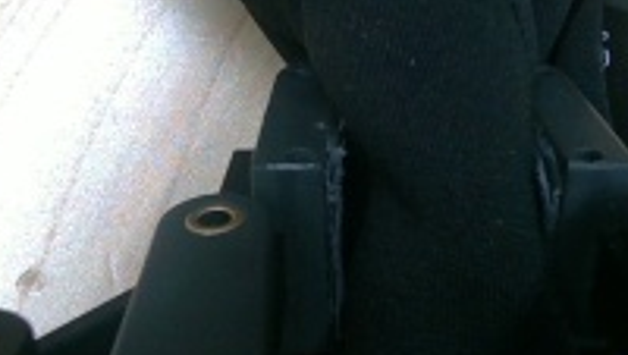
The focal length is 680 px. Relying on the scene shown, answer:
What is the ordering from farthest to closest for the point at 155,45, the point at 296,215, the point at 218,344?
the point at 155,45
the point at 296,215
the point at 218,344

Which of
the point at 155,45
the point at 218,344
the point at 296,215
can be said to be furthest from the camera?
the point at 155,45

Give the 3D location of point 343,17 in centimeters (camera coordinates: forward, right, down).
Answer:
(8.5, 0.4, -2.0)

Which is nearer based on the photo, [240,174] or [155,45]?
[240,174]

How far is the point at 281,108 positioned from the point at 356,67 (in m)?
0.01

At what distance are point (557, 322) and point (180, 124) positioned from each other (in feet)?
0.22

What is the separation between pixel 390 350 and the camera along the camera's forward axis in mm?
88

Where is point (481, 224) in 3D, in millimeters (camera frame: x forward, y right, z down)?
(83, 21, 6)

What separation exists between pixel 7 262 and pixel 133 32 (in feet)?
0.14

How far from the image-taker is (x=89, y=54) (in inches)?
4.65

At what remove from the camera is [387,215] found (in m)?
0.09

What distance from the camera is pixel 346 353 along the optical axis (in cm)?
9.0

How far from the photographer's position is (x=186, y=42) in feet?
0.39

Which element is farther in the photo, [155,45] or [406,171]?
[155,45]

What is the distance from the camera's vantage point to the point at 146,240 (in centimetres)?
11.3

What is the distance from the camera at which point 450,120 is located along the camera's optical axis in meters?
0.08

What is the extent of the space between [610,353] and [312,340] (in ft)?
0.12

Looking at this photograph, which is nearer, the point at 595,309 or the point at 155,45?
the point at 595,309

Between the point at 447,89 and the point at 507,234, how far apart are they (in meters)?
0.02

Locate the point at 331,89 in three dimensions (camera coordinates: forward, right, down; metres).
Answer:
(0.089, 0.002, -0.012)

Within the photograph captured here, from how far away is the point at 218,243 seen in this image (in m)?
0.07

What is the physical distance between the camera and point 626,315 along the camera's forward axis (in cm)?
7.4

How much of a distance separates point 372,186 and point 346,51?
0.02m
